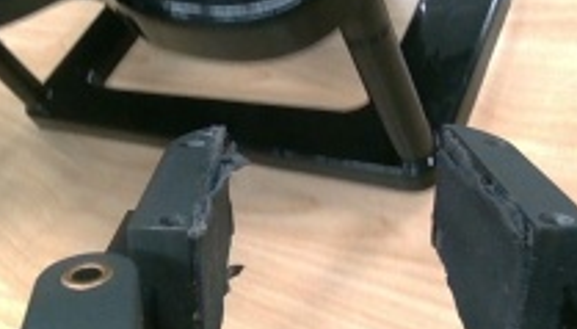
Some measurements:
> Work out how far the spot at pixel 230,319 is from the camera's viewpoint. Measure in mm.
236 mm
> Is the spot at pixel 158,255 nearer than 100 mm to the camera or not?
yes
> Given the spot at pixel 213,294 and the spot at pixel 31,114, return the one farther from the camera.
the spot at pixel 31,114
> I'd like the distance from the camera to the spot at pixel 67,123. Measure in mm.
349 mm
> Please report the distance between the lens and the spot at pixel 539,197. Measure in mm.
80 mm
> Is it more than 60 mm from the camera to the spot at pixel 213,269?
yes
> How far off is the spot at pixel 230,319 from the spot at pixel 213,294 in mm?
159 mm
> I want to know how far the spot at pixel 213,269 is from the spot at pixel 67,123. Measure in mm.
294 mm
